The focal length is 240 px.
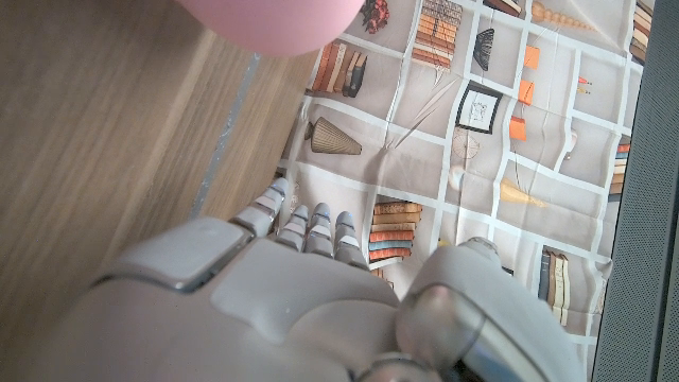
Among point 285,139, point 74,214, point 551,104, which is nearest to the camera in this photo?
point 74,214

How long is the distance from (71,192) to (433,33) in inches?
28.21

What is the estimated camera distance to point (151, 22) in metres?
0.133

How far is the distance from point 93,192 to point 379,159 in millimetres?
490

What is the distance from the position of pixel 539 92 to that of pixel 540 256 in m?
0.390

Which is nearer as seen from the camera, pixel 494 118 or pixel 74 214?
pixel 74 214

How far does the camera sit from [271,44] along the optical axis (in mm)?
121

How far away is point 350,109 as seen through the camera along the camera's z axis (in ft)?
1.808

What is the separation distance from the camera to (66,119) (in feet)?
0.358

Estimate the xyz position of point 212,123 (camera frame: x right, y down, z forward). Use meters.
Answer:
(-0.125, -0.067, 0.226)

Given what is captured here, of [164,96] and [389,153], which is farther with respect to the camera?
[389,153]

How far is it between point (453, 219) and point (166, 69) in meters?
0.543

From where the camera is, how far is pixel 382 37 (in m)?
0.584

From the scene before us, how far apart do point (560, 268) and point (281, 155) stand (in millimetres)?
728

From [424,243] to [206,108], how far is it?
0.476 meters

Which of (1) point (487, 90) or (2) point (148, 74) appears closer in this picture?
(2) point (148, 74)

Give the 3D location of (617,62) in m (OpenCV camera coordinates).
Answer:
(0.753, -0.347, 0.649)

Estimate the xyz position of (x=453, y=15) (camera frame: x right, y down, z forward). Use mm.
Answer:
(284, -438, 609)

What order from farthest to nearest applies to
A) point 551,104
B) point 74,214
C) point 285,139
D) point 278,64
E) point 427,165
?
point 551,104, point 427,165, point 285,139, point 278,64, point 74,214

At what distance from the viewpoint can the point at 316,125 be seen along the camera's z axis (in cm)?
53.4

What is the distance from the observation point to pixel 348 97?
1.812ft

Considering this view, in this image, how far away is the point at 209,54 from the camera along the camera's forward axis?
190mm

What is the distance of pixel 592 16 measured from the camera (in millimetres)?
650
